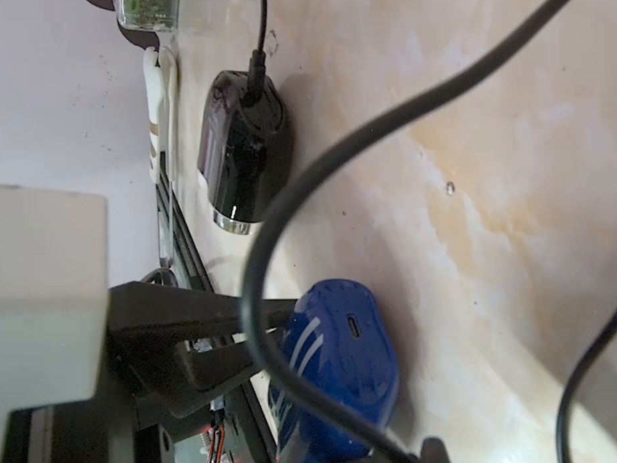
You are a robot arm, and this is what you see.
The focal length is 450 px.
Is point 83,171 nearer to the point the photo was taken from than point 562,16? Nope
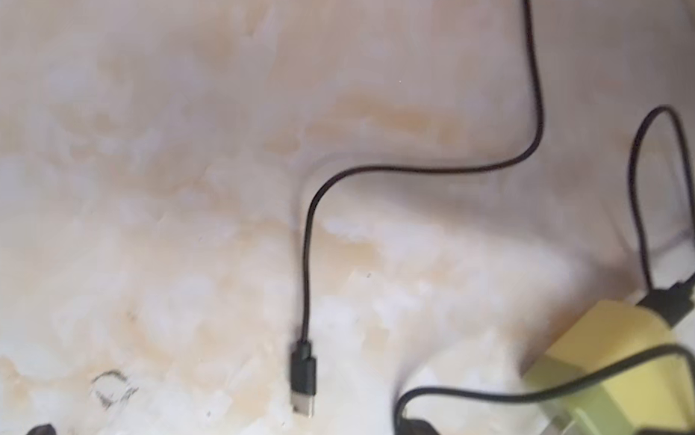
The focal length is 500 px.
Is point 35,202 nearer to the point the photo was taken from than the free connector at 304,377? Yep
